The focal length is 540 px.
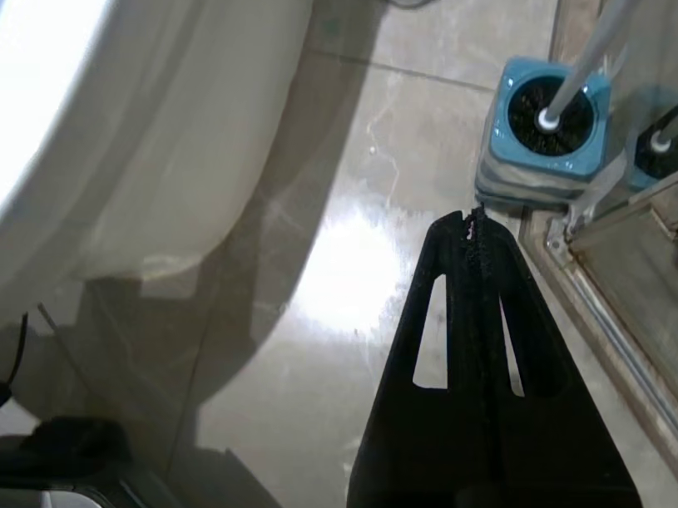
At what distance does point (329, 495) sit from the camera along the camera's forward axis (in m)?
0.600

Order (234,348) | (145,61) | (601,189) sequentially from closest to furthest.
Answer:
1. (145,61)
2. (601,189)
3. (234,348)

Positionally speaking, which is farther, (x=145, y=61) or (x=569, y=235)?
(x=569, y=235)

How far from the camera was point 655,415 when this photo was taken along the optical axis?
0.527 meters

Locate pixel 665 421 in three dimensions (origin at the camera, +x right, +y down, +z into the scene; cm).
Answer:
(34.6, 17.9, 52.3)

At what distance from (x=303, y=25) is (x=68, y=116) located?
453mm

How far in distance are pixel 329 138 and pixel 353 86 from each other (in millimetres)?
72

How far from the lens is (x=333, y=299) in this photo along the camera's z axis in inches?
24.91

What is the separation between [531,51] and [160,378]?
1.945 feet

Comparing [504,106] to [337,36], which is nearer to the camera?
[504,106]

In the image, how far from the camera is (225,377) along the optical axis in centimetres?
63.9

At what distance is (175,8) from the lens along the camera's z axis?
12.42 inches

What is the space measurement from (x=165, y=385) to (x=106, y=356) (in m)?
0.078

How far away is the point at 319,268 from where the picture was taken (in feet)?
2.094

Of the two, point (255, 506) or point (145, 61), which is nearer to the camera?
point (145, 61)

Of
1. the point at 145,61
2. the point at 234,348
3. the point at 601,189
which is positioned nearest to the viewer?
the point at 145,61

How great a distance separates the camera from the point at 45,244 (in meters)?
0.298

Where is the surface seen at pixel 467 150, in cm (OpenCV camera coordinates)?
(15.4, -12.6, 63.1)

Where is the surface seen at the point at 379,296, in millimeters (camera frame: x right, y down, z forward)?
(48, 50, 627)

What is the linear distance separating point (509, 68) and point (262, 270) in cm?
35.5

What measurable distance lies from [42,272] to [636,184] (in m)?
0.387

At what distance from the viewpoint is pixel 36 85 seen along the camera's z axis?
258 millimetres

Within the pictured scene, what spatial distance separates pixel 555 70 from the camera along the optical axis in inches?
18.03
